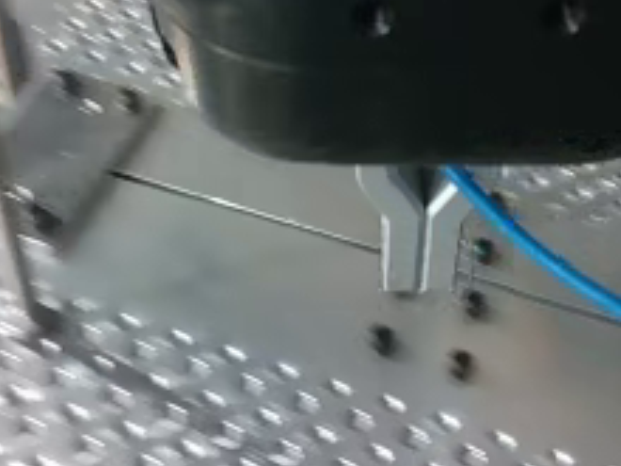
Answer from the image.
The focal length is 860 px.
is the camera less than 20 cm away from point x=88, y=77 -> no
What's the camera's distance to point x=469, y=444? (Unit: centimeters) No need to be exact. -> roughly 30 cm
Measure point x=523, y=377 to point x=475, y=21, straight line. (Unit: centimeters) No need to be exact. -> roughly 26 cm
